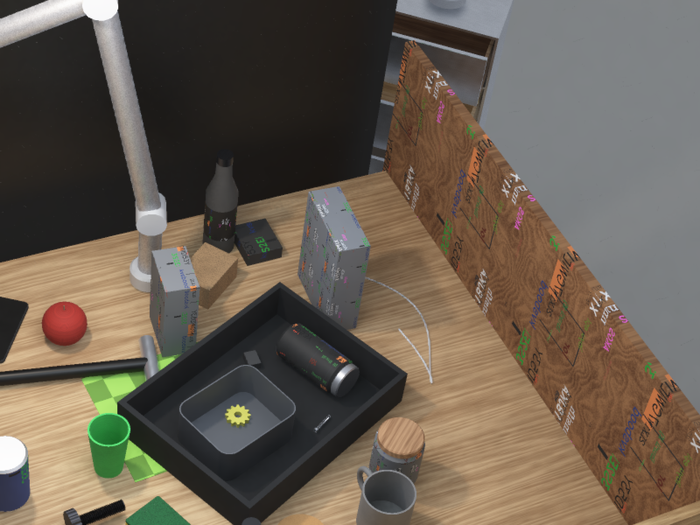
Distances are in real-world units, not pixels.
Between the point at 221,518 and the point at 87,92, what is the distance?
0.81m

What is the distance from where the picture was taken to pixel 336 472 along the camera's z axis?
2599 millimetres

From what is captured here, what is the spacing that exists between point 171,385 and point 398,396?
1.299ft

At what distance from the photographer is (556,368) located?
2.69 metres

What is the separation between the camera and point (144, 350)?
2.70 meters

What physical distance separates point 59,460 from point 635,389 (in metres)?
0.95

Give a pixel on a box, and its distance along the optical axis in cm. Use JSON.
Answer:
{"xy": [173, 300], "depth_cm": 262.9}

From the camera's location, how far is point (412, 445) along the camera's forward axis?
8.285ft

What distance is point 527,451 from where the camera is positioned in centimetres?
267.8

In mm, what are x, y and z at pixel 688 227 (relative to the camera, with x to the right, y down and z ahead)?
(947, -99, 4317)

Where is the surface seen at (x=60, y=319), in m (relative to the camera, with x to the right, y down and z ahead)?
(-0.501, 0.099, 2.673)

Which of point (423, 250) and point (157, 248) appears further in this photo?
point (423, 250)

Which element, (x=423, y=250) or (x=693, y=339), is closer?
(x=423, y=250)

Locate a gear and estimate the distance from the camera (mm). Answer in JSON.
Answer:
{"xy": [237, 420], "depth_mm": 2630}

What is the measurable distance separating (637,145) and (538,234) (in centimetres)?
199.9

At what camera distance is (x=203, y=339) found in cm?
267.0

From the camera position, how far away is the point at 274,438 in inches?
101.46

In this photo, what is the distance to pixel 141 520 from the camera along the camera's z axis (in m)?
2.45

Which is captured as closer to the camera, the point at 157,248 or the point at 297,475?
the point at 297,475
